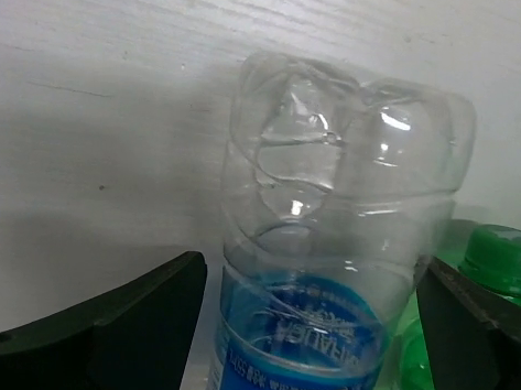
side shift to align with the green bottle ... right: 72 millimetres
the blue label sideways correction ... left: 1 millimetre
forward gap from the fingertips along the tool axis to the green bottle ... 7 millimetres
